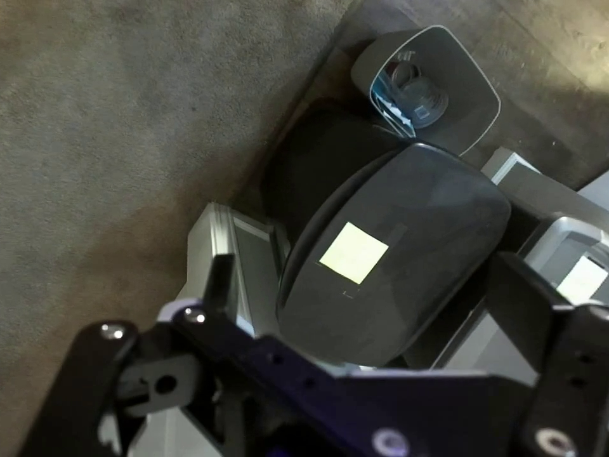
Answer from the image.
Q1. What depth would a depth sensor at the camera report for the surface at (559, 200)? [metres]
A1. Approximately 1.016 m.

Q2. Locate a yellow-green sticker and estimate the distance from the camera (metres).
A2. (354, 252), 0.705 m

